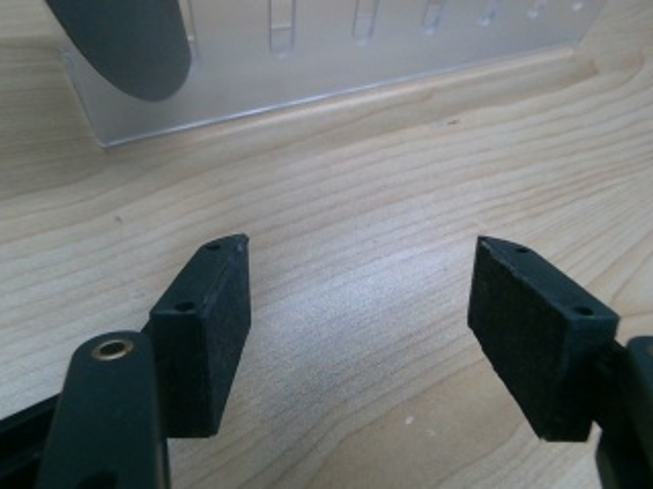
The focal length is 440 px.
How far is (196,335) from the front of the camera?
74 millimetres

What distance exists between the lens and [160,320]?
7.3 centimetres

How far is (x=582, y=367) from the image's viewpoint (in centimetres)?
7.4

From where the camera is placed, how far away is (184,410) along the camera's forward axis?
0.078 metres
